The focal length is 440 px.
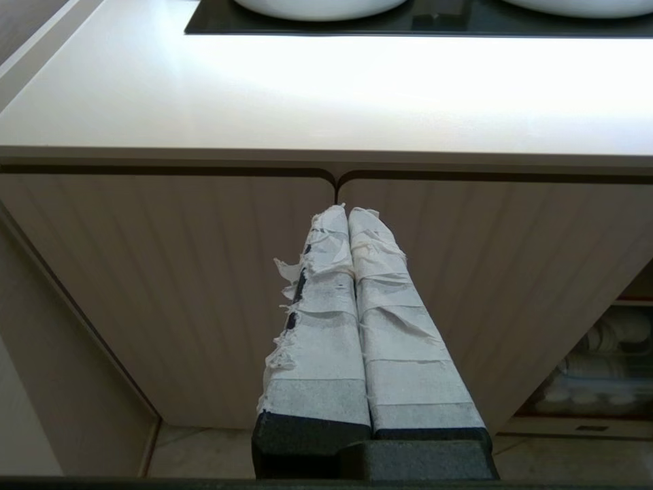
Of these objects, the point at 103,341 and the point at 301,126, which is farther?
the point at 103,341

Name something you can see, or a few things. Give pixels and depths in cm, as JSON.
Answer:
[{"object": "cabinet", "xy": [159, 286], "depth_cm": 65.7}]

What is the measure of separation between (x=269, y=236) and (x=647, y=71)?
535 millimetres

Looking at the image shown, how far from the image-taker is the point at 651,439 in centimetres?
117.4

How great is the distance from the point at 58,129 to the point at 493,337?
2.292 ft

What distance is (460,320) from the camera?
712mm

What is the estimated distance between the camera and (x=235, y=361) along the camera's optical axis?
847 millimetres

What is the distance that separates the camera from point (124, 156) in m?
0.475

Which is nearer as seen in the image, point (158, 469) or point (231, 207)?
point (231, 207)

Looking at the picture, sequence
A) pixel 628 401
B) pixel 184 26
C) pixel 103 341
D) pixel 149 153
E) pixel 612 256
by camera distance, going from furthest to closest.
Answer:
pixel 628 401
pixel 103 341
pixel 184 26
pixel 612 256
pixel 149 153

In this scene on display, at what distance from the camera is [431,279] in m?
0.632

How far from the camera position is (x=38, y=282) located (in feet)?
2.233

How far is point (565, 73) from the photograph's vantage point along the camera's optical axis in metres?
0.584

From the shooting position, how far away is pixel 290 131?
49.3cm

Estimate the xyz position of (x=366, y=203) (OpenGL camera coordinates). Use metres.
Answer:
(0.046, 0.049, -0.520)

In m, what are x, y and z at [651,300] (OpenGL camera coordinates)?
(0.637, -0.109, -0.884)

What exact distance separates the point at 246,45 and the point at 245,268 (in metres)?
0.320

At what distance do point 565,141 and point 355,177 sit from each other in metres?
0.228
